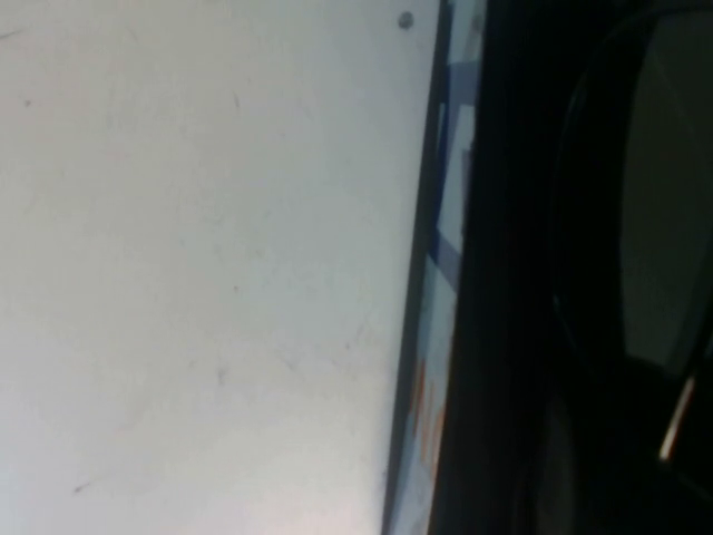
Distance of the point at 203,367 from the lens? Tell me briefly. Roughly 6.3 inches.
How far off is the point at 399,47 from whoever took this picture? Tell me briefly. Maybe 5.6 inches.
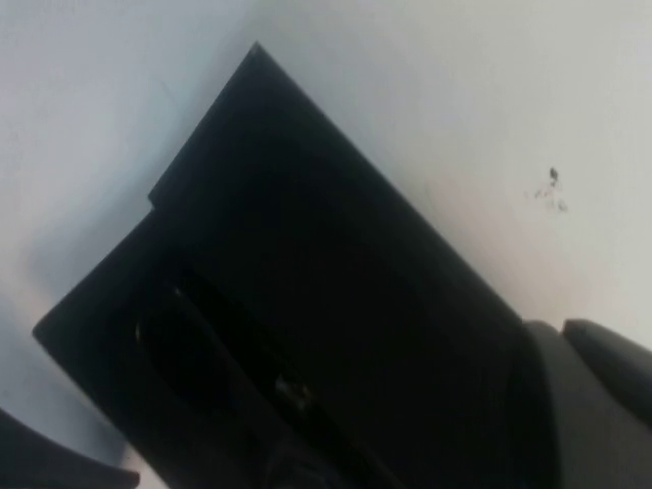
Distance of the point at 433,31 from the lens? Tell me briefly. Roughly 10.6 inches.
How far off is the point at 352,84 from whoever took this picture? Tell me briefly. Maybe 10.8 inches.
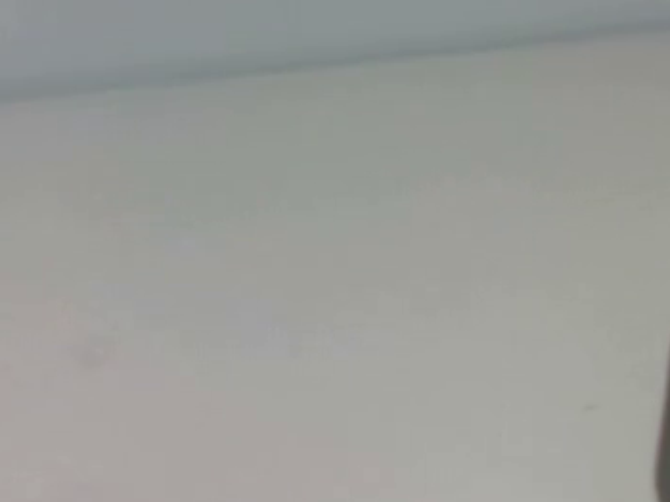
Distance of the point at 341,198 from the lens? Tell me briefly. Roughly 24.9 inches.
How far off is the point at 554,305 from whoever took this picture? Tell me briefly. Maybe 21.1 inches.
